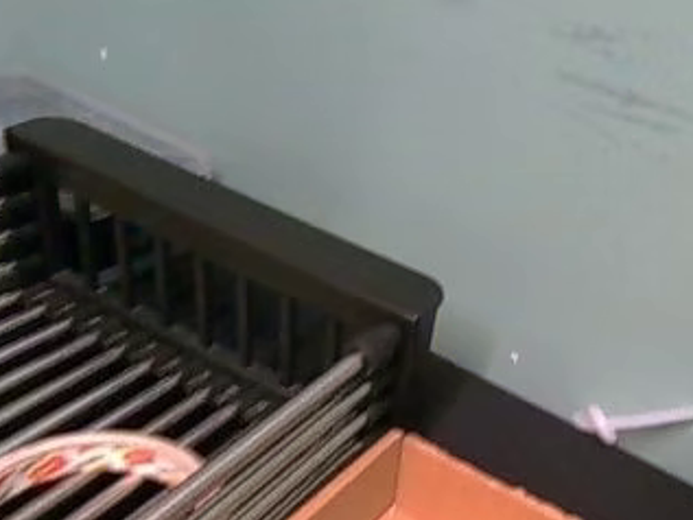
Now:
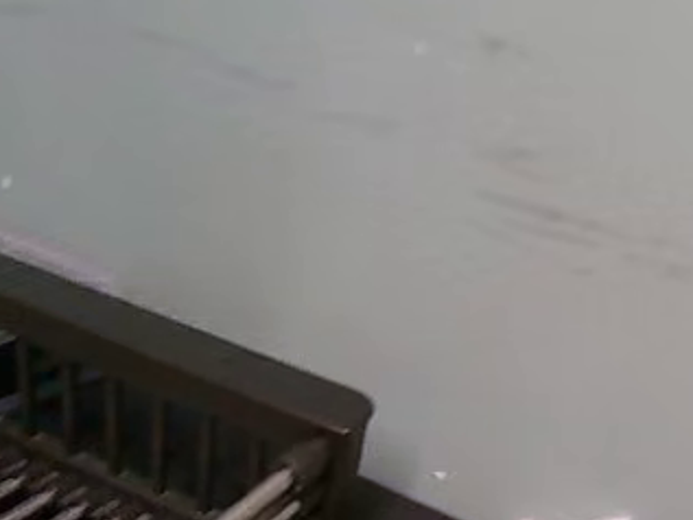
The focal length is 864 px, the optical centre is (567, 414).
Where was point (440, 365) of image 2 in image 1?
[515, 251]
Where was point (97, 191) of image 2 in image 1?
[187, 64]
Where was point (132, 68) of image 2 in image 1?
out of view
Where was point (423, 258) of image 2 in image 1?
[500, 141]
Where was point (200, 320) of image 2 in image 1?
[286, 196]
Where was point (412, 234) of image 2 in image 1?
[489, 116]
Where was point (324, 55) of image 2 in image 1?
out of view
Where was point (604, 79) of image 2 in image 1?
out of view
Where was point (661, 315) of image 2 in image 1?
out of view
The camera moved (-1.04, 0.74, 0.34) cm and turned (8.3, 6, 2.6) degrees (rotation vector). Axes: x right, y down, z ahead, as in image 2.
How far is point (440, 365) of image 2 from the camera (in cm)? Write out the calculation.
Same point in image 1: (515, 251)
Lens distortion: small
With the camera's turn undone = (515, 251) rotated by (-8.3, -6, -2.6) degrees = (420, 381)
Disparity in x = 420 - 440 = -20 px
Pixels from centre = 420 - 567 = -147 px
Depth = (focal length × move right - pixels from centre × move ahead) / disparity = (864 × (-1.04) - (-147) × 0.34) / (-20) = (-898.56 - (-49.98)) / (-20) = -848.58 / (-20) = 42.4 cm
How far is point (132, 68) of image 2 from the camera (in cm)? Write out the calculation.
Same point in image 1: out of view, so can't triangulate
Depth ≈ 41.8 cm
